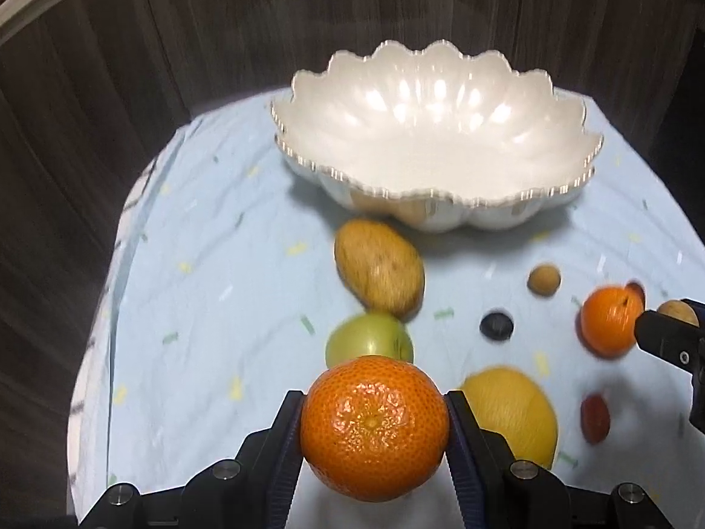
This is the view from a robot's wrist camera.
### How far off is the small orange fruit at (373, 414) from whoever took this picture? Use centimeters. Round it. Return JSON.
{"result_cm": 9}

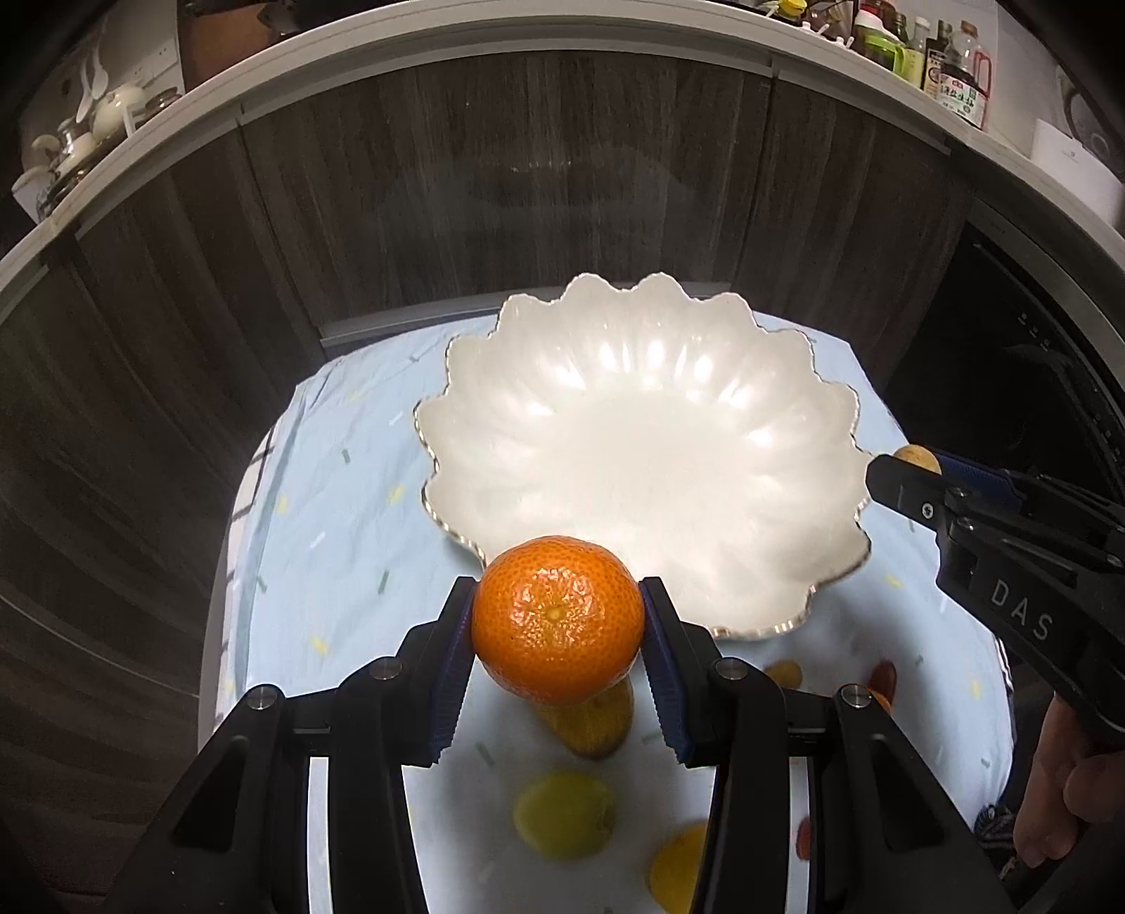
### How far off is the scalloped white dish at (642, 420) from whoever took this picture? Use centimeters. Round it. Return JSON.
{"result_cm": 31}

